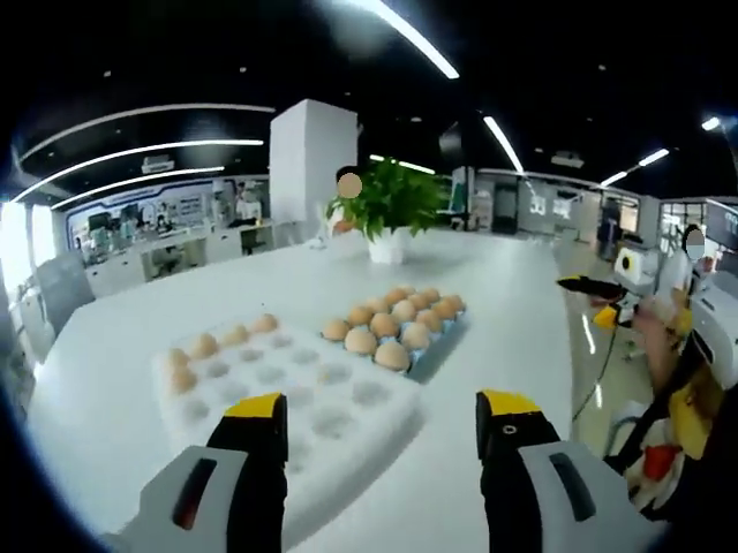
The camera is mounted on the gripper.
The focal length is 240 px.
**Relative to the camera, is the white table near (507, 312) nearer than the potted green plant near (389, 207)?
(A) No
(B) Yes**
B

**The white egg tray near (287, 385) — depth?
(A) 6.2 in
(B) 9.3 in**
B

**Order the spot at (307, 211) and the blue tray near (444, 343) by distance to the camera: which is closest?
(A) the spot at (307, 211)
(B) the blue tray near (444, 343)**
B

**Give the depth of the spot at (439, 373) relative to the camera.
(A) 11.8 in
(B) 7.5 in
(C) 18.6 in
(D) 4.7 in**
A

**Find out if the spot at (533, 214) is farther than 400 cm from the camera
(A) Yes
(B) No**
A

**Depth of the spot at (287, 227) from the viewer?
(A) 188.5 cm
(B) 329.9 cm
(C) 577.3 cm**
B

